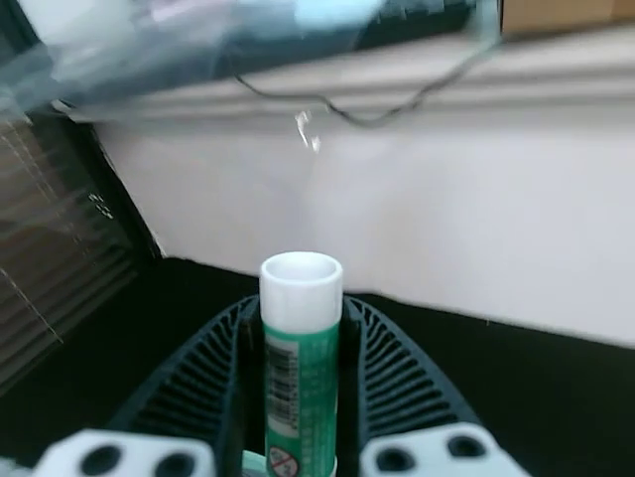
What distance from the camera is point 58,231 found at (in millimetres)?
593

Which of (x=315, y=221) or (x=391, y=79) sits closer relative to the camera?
(x=391, y=79)

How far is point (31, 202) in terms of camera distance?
55.7cm

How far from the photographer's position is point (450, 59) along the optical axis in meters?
0.302

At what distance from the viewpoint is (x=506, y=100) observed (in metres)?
0.288

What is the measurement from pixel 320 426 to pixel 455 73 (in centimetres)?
24.3

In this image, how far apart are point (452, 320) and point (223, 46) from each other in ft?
1.161

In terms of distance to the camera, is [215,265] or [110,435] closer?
[110,435]

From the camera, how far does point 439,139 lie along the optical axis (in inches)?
14.18

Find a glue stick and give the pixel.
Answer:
[301,359]

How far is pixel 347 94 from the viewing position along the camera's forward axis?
1.053ft

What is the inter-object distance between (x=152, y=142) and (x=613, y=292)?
49.9 centimetres

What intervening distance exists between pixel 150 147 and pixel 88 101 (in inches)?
4.33

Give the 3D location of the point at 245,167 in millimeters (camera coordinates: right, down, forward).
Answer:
(-89, -77, 487)

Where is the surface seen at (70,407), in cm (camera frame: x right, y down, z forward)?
(-28.3, 18.7, 49.6)

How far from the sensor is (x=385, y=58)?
32.9cm

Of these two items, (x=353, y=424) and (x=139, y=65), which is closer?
(x=353, y=424)

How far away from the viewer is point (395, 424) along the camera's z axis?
3.32 inches
